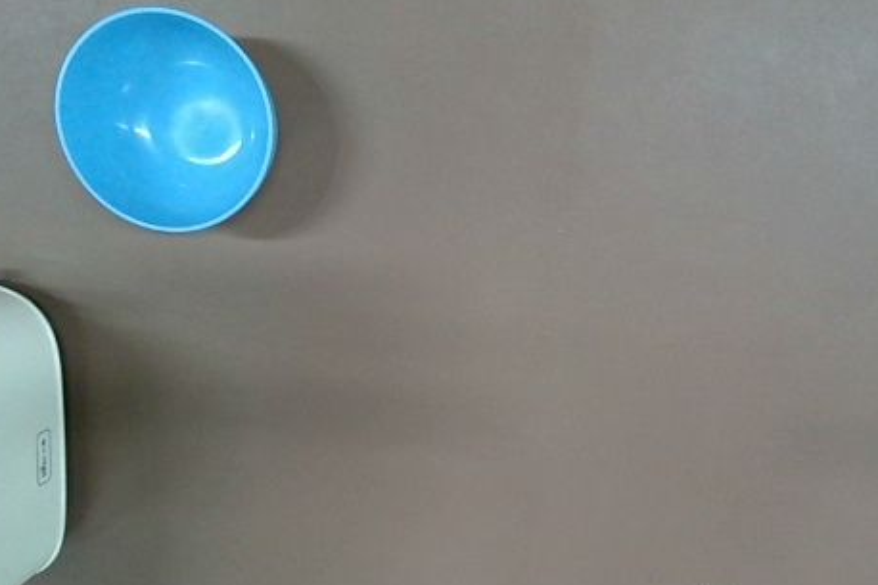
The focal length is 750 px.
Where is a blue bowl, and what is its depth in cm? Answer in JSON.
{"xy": [163, 106], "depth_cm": 49.5}
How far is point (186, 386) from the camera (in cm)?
55.4
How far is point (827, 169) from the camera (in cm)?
51.8
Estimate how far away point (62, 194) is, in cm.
52.2
